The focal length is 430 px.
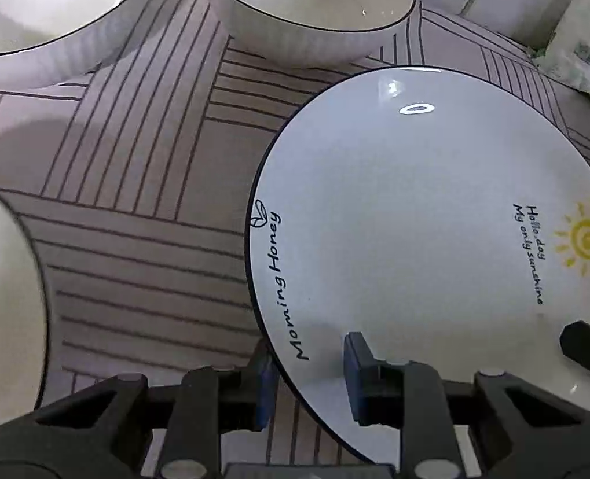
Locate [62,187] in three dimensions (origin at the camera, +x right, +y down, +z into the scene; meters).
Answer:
(-0.108, -0.025, 0.178)

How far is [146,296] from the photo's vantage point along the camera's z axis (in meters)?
0.170

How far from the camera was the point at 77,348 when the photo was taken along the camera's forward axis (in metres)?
0.154

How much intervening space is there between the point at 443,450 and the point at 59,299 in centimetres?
15.7

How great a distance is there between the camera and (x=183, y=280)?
177 millimetres

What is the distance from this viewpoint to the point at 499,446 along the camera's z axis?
0.067 meters

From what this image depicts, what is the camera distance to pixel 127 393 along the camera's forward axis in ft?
0.271

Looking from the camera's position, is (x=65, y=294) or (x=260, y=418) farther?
(x=65, y=294)

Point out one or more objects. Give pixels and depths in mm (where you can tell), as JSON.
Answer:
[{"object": "striped cloth", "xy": [140, 213], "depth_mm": 183}, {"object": "white plate", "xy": [418, 236]}]

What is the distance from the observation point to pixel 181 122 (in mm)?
208

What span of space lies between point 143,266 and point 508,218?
17.2 cm

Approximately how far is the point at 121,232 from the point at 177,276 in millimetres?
32

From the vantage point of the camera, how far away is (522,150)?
195 mm

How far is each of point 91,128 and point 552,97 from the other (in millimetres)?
321

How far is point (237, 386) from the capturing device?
0.324 ft

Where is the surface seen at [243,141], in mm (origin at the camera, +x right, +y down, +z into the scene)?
(-26, -50, 215)

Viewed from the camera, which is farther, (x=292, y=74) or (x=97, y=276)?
(x=292, y=74)

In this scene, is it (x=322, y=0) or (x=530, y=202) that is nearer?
(x=530, y=202)
